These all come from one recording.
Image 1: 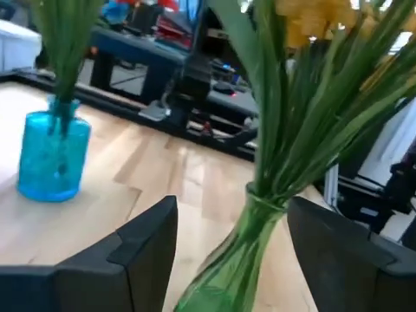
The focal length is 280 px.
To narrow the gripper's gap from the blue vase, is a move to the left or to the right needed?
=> left
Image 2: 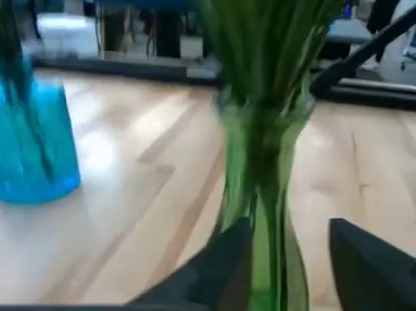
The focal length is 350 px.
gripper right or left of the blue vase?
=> right
